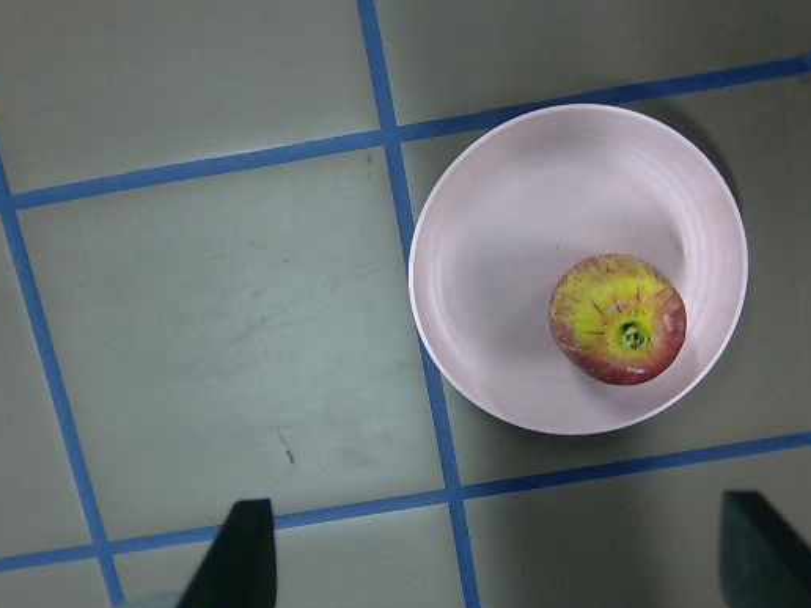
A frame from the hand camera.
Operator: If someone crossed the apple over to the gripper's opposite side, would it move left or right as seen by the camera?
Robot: Left.
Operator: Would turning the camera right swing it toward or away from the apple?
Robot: Toward.
